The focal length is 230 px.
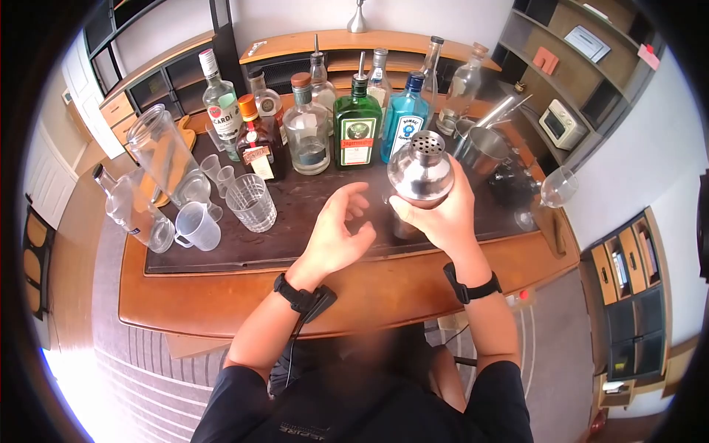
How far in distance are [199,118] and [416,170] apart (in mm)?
800

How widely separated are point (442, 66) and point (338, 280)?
1.873 metres

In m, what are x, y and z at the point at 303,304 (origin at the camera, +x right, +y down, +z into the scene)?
(-0.093, 0.113, 0.301)

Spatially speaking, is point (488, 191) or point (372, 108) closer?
point (372, 108)

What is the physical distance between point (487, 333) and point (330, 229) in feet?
0.922

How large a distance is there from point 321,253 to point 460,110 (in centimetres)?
54.3

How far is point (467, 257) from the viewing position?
28.2 centimetres

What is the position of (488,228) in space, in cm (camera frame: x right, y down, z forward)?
(31.5, 1.0, 53.9)

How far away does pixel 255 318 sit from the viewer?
28.1cm

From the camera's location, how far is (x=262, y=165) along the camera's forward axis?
0.450 metres

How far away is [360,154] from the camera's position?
476 mm

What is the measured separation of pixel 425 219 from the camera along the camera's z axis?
0.896 ft

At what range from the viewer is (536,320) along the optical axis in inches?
41.83

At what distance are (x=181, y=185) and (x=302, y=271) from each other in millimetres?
408

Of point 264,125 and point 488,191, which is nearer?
point 264,125

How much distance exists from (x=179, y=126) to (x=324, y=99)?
54.6 centimetres

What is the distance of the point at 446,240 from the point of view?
10.89 inches

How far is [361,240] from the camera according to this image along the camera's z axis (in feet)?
0.966

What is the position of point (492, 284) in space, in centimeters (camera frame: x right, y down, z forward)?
(18.2, 8.7, 29.1)

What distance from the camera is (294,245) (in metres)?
0.426
